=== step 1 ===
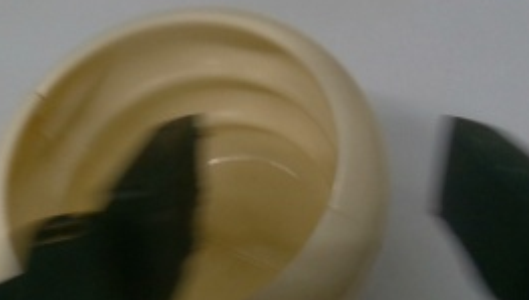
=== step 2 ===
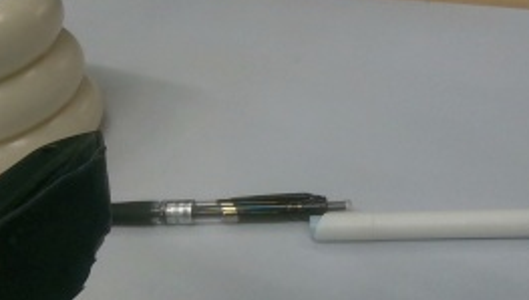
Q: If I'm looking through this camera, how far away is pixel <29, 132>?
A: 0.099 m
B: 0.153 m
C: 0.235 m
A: C
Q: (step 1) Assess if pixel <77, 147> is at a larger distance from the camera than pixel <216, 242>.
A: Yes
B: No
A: B
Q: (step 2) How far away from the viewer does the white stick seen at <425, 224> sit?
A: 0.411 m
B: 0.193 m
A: B
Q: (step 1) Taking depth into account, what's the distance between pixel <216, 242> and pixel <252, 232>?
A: 0.016 m
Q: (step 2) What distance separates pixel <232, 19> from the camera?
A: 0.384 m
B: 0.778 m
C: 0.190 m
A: A
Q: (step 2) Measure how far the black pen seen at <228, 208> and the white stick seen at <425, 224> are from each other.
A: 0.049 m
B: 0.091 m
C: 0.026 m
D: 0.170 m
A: B
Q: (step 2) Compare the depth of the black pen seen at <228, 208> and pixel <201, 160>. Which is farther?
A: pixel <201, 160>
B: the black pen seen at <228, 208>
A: A
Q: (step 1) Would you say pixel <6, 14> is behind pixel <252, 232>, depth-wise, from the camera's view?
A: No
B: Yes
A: B
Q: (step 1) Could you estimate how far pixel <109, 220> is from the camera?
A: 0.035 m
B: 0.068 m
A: B
